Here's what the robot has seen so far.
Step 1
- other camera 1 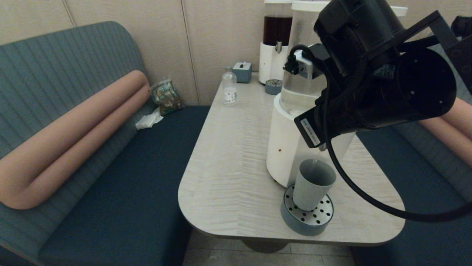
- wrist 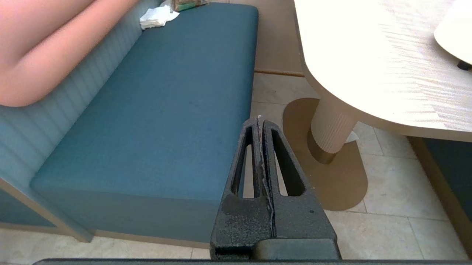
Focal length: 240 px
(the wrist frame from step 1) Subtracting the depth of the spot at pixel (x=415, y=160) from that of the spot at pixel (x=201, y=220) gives -0.594 m.
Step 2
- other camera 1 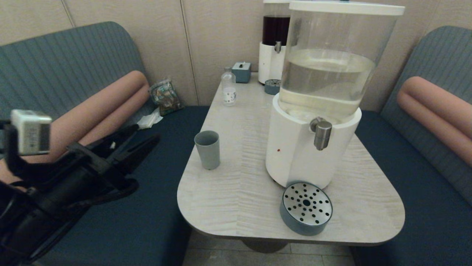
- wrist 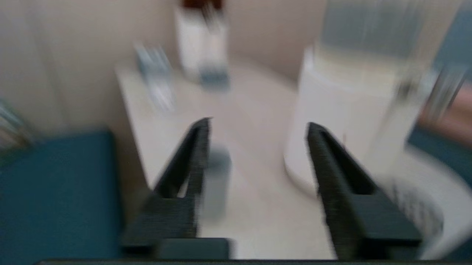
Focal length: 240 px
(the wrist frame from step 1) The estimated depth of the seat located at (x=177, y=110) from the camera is 0.765 m.
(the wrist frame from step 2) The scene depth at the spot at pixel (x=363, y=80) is 0.364 m.
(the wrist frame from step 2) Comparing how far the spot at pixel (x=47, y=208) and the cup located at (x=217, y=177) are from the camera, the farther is the spot at pixel (x=47, y=208).
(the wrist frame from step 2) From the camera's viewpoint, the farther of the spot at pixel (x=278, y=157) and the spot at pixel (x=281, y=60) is the spot at pixel (x=281, y=60).
